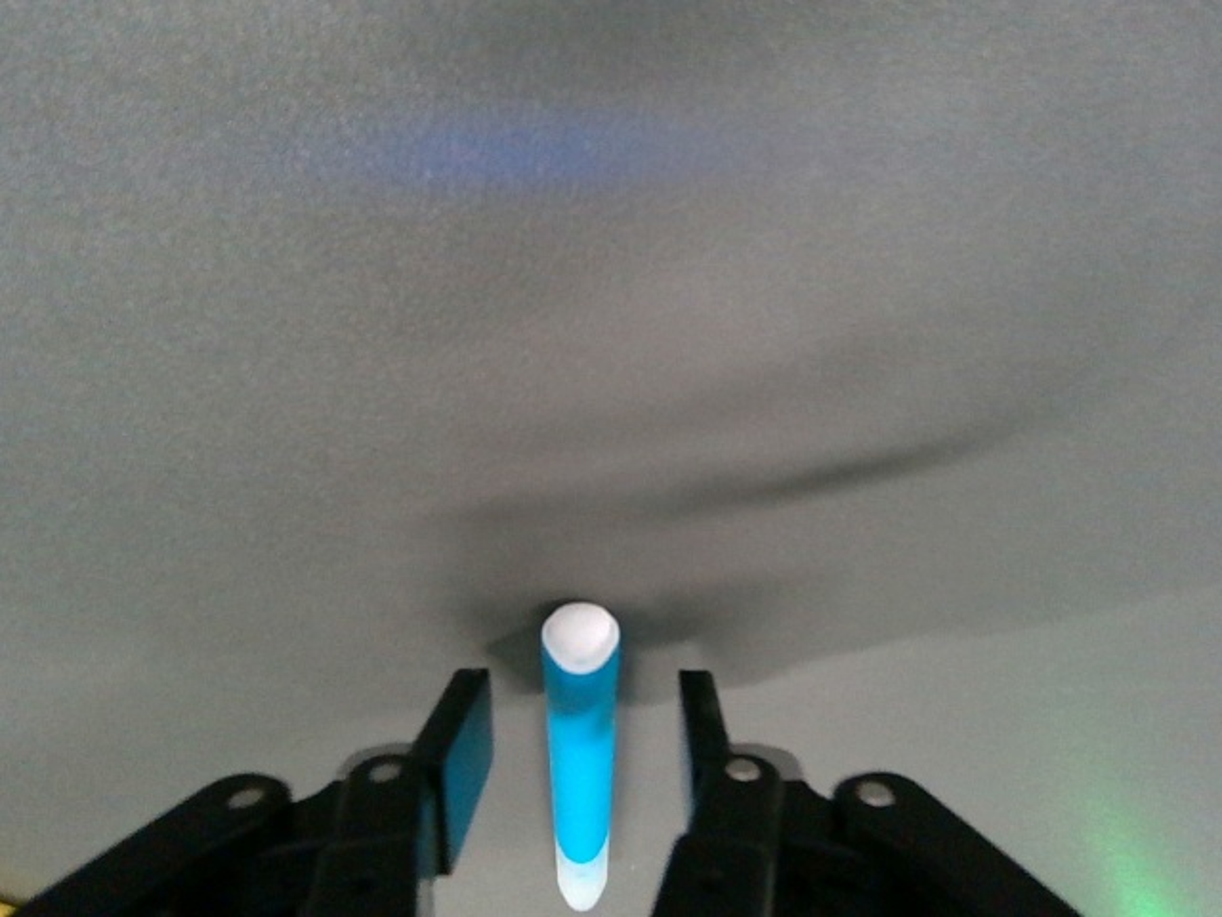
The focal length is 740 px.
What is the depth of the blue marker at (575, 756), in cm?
16.6
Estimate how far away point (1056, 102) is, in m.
0.09
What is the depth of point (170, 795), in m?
0.19
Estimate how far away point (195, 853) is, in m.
0.10
